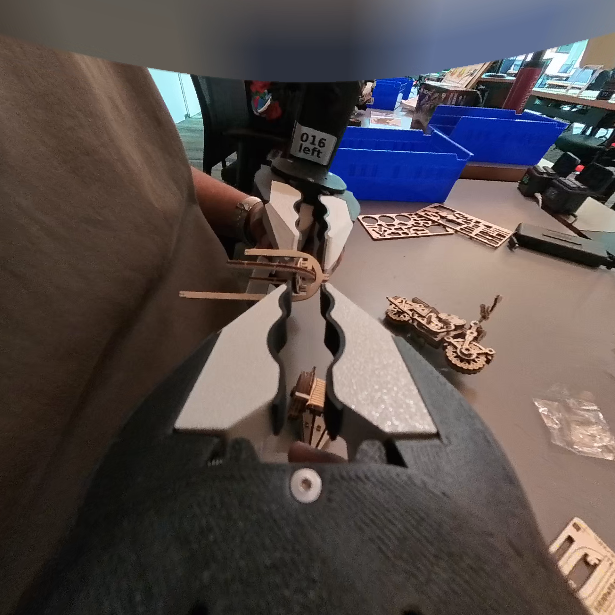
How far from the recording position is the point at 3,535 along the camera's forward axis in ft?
0.339

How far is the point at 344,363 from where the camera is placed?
83 mm

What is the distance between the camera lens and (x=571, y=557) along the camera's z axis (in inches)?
6.87

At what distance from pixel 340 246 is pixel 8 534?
0.693ft

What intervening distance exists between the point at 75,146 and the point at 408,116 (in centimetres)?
149.3

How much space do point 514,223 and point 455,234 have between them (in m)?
0.160

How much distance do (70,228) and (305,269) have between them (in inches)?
5.07

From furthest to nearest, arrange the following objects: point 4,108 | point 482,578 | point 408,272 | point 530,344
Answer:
point 408,272, point 530,344, point 4,108, point 482,578

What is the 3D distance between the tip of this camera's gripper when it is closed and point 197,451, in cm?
10.8

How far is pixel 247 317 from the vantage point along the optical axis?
10.4cm

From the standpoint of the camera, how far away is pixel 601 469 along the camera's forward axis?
0.216 m

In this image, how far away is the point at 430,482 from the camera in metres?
0.051

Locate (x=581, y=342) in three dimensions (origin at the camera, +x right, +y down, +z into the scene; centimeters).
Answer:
(33.4, 4.2, 31.4)

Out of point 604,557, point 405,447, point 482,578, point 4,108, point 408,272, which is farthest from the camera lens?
point 408,272

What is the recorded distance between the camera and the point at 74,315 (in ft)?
0.447

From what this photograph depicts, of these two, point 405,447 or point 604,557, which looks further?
point 604,557

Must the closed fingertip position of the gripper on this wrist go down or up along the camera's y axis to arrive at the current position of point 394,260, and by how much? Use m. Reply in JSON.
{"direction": "up", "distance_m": 0.062}

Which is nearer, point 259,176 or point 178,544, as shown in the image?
point 178,544

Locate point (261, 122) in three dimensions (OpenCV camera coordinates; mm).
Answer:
(-174, -698, 974)

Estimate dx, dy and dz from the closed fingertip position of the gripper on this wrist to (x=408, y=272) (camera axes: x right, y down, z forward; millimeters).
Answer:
(157, -40, 247)

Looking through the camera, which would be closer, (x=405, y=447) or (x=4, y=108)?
(x=405, y=447)

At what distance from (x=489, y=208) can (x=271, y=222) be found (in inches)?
24.39

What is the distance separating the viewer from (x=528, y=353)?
299mm

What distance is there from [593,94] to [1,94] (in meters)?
3.045

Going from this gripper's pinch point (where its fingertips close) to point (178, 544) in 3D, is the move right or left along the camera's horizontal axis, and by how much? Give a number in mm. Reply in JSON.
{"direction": "left", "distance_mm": 21}

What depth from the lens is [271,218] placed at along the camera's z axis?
6.96 inches

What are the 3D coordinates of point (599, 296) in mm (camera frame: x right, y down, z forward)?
(428, -16, 379)
